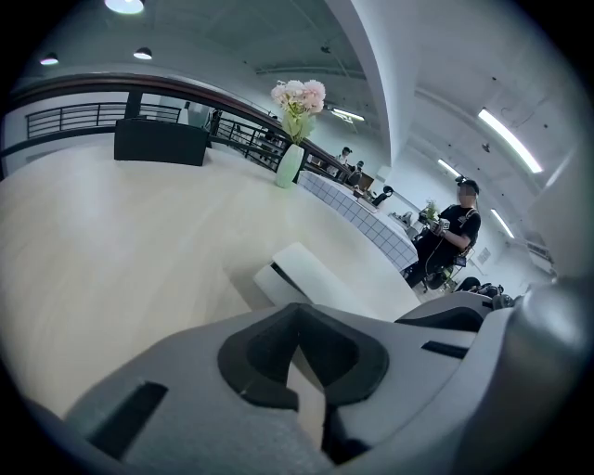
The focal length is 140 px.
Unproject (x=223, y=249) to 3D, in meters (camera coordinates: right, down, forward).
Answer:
(-0.078, 0.015, 0.137)

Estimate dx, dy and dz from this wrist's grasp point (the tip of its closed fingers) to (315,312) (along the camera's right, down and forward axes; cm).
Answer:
(0.4, -0.1, -2.2)

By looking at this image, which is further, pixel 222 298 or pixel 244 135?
pixel 244 135

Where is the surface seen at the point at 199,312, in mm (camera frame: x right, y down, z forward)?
(-71, 56, 82)

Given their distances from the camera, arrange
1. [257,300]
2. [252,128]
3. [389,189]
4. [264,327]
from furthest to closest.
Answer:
1. [252,128]
2. [389,189]
3. [257,300]
4. [264,327]

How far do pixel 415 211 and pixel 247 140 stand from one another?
5737 mm

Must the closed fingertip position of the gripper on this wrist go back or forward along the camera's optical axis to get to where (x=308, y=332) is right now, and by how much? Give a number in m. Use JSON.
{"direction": "back", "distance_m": 0.022}

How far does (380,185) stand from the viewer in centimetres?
439.0

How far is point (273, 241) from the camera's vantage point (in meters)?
0.187

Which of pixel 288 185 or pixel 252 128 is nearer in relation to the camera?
pixel 288 185

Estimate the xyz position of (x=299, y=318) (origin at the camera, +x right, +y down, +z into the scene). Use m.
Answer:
(0.002, 0.063, 0.095)

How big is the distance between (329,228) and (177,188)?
0.305 m

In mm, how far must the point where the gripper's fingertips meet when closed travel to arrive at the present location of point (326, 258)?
113

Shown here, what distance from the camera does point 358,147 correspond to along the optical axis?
14.224 feet

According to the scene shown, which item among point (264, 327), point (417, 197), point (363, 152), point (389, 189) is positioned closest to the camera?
point (264, 327)

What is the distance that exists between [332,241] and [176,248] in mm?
248

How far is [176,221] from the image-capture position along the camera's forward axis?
0.131 m

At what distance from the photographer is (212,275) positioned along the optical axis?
0.110 metres

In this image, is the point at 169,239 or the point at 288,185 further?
the point at 288,185

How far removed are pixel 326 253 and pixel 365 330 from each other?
0.169 meters

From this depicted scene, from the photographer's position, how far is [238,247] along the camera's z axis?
0.151 meters

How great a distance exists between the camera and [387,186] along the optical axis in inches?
86.62

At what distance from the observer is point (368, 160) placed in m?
4.318

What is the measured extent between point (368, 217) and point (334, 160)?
1069 millimetres

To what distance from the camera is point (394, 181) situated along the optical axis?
4.101 m

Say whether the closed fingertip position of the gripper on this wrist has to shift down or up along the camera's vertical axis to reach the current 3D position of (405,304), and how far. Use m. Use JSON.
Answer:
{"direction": "down", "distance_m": 0.082}

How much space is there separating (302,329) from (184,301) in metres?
0.091
